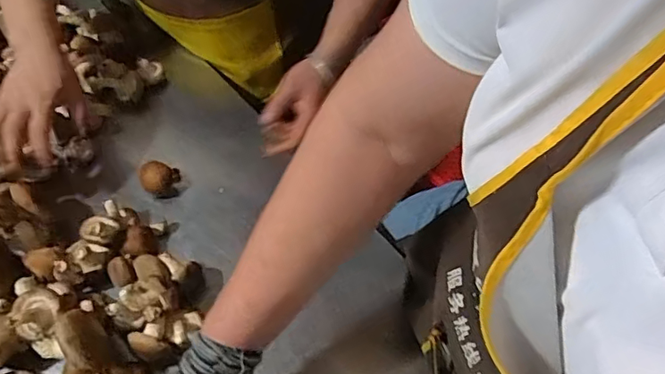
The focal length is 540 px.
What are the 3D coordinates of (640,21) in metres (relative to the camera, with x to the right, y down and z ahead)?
(0.112, -0.061, 0.196)

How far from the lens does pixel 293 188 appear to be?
0.410 meters

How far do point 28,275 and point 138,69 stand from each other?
1.031 ft

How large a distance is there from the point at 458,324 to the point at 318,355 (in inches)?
8.31

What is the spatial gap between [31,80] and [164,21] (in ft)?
0.693

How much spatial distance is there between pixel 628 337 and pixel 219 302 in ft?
0.971

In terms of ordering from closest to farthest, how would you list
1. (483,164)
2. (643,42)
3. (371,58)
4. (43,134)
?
1. (643,42)
2. (483,164)
3. (371,58)
4. (43,134)

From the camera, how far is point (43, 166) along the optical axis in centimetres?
62.1

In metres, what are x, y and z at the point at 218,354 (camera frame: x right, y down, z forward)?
(-0.091, 0.133, 0.426)

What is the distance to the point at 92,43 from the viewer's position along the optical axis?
0.744 metres

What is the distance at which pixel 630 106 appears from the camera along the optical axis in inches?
7.70

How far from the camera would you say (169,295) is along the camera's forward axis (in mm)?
545

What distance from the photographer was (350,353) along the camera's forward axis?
0.593m

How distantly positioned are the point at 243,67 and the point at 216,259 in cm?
30.2

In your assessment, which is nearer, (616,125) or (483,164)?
(616,125)

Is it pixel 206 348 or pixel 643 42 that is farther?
pixel 206 348

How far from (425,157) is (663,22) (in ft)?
0.698

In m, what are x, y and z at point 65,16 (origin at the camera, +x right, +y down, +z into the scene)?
(-0.373, -0.238, 0.749)

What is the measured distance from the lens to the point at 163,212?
64.3 centimetres

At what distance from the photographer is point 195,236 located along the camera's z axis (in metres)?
0.638

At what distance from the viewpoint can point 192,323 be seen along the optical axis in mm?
563

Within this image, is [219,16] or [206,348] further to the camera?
[219,16]

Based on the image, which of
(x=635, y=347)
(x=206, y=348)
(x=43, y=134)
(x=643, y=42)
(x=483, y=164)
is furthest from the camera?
(x=43, y=134)
